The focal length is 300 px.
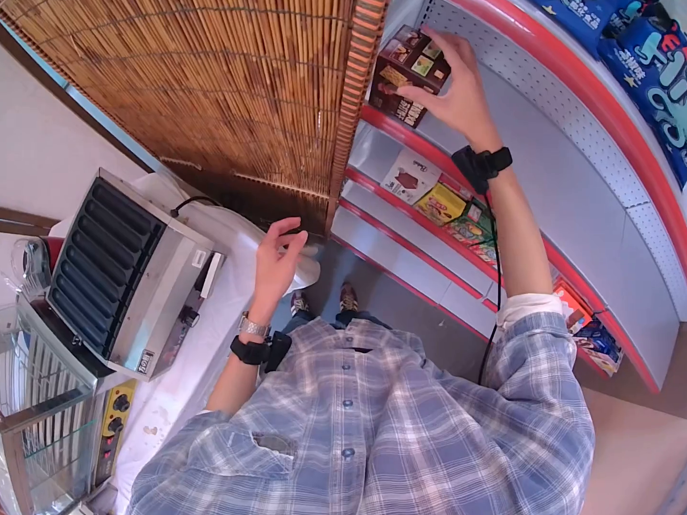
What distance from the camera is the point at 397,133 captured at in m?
0.47

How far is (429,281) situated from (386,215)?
546mm

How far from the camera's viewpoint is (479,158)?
13.33 inches

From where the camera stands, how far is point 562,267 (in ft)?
1.48

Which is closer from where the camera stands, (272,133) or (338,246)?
(272,133)

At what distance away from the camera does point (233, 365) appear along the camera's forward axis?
403 mm

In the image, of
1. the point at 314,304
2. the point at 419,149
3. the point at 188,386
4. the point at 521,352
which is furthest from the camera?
the point at 314,304

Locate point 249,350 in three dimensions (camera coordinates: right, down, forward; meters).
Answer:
(-0.137, 0.139, 0.405)

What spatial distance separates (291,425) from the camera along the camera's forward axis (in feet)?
0.85

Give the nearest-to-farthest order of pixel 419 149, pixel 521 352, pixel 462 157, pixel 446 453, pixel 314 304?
1. pixel 446 453
2. pixel 521 352
3. pixel 462 157
4. pixel 419 149
5. pixel 314 304

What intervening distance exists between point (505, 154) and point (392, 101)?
0.593ft

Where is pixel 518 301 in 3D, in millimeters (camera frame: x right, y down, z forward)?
(231, 59, 335)

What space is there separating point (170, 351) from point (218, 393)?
243 millimetres

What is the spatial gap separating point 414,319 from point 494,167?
4.798 feet

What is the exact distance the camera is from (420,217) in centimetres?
75.4

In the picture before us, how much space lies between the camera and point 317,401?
320 millimetres

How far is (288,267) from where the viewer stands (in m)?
0.43

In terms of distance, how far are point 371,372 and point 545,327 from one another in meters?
0.23

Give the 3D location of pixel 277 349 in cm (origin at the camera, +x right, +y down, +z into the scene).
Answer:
(-10.5, 14.9, 45.0)

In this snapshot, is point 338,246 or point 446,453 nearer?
point 446,453

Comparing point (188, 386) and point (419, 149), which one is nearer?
point (419, 149)

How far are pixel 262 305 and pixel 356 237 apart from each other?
1.15 metres

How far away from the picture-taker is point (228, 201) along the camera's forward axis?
2.863 ft
